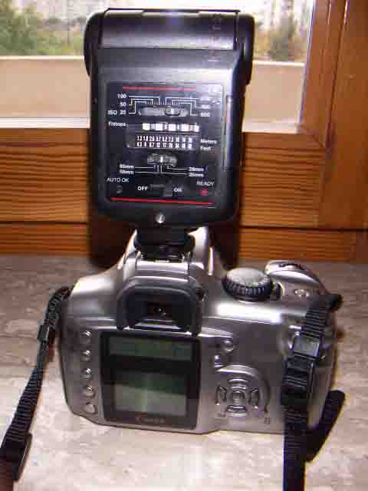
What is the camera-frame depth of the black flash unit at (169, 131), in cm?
25.9
